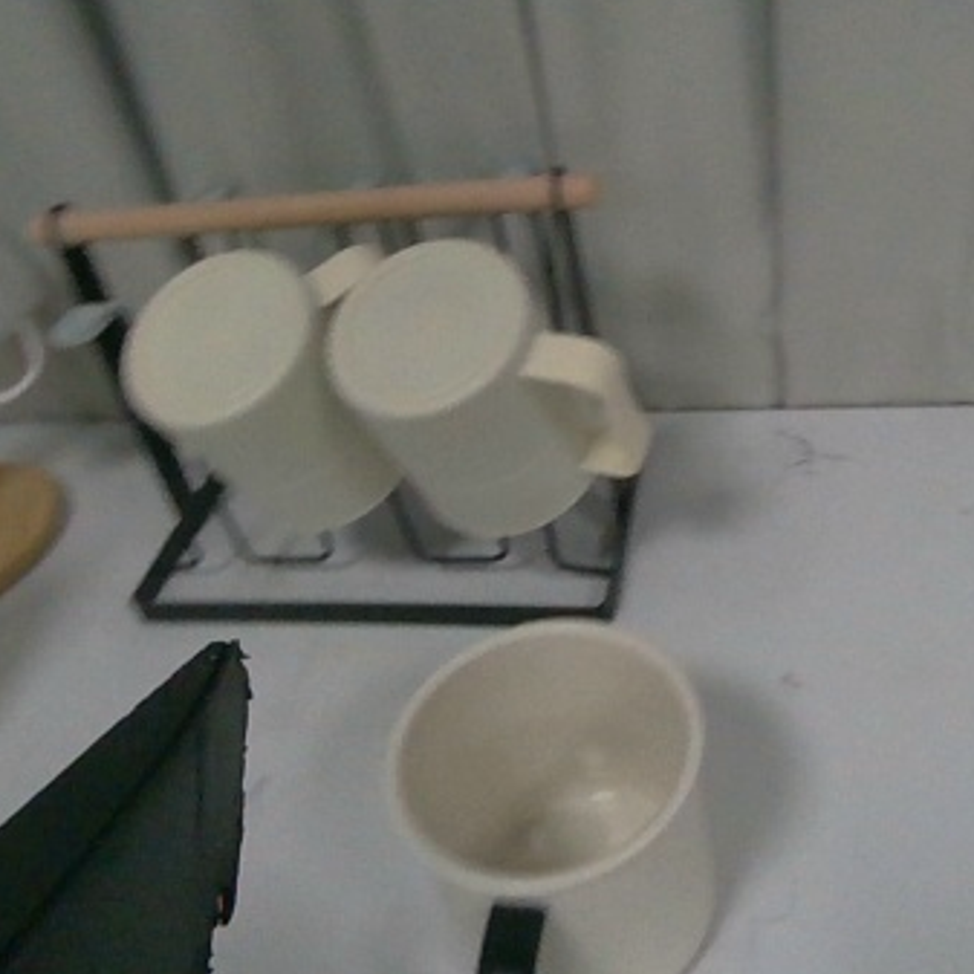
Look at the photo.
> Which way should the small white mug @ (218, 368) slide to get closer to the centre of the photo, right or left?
right
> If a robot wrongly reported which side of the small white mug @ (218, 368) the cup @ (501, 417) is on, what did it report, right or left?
left
